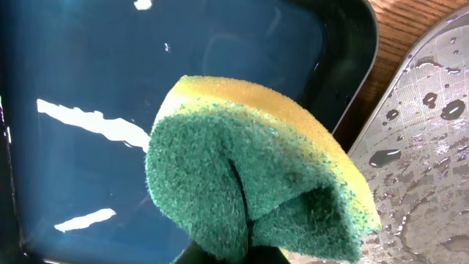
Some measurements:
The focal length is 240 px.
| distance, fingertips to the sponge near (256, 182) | 3.9 cm |
